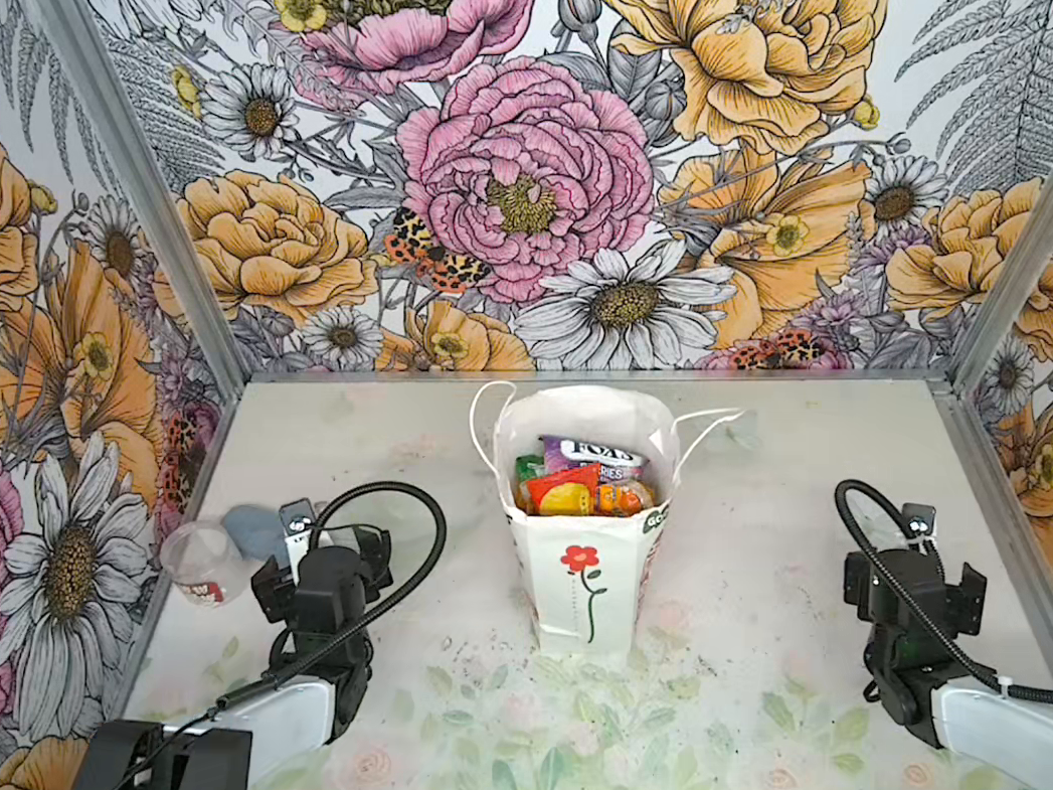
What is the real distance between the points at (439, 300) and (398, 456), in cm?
24.2
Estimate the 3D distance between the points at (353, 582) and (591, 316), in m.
0.623
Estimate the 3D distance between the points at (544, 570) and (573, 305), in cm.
50.4
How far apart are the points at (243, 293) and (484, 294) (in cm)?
35.6
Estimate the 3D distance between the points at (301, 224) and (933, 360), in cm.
101.4
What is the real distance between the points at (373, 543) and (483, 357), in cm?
47.6
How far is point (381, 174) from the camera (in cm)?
99.4
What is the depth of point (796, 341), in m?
1.237
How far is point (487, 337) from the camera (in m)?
1.212
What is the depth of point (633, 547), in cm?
76.9
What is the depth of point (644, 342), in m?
1.225
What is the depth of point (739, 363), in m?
1.272
